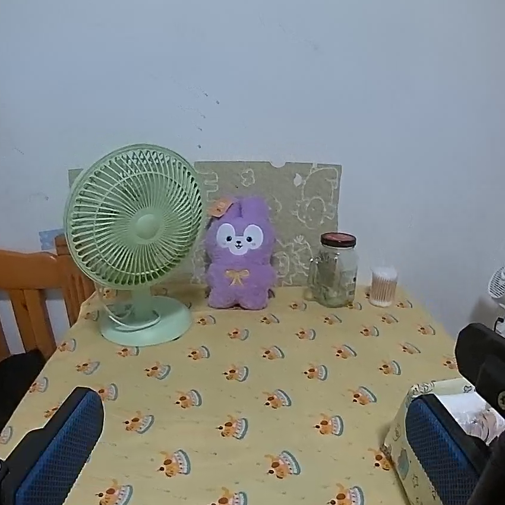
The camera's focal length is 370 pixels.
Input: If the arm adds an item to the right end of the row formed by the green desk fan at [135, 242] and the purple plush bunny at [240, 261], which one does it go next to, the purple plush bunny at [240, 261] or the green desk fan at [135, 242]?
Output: the purple plush bunny
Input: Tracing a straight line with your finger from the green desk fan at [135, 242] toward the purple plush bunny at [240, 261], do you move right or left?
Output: right
